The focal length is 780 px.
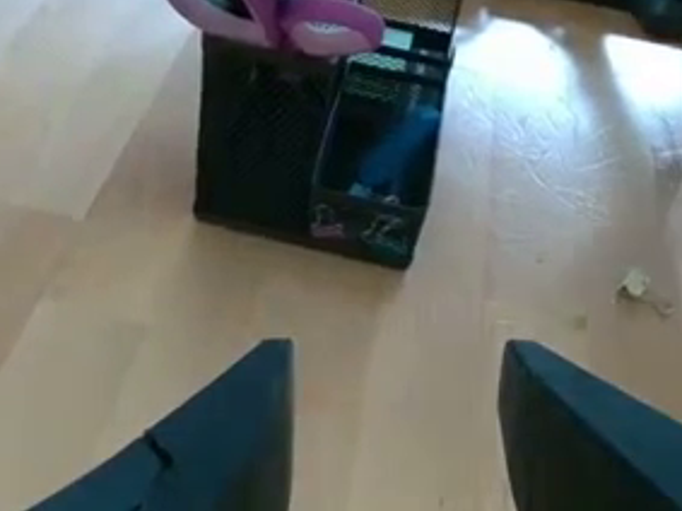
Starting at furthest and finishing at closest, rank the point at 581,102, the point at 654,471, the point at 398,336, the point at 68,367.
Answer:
the point at 581,102 > the point at 398,336 > the point at 68,367 > the point at 654,471

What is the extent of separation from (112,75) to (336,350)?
0.215 meters

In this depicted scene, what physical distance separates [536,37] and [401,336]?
0.930 ft

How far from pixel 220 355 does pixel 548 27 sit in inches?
14.03

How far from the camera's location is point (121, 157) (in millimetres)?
388

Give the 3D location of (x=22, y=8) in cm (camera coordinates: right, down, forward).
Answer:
(-19.4, -15.1, 46.4)

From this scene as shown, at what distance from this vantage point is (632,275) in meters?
0.387

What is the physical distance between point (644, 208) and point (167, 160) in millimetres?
254

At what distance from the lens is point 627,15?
1.877 ft

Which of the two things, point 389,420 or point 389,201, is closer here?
point 389,420

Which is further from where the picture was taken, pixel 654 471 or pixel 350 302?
pixel 350 302

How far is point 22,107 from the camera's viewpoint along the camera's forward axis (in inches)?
15.84

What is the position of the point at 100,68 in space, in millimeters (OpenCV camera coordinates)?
(-137, -106, 435)

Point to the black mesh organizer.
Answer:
(328,128)

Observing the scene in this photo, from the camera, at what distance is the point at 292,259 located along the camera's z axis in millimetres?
361

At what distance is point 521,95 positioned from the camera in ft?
1.581

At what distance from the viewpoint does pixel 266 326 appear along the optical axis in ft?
1.091

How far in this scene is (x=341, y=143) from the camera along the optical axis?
0.369m
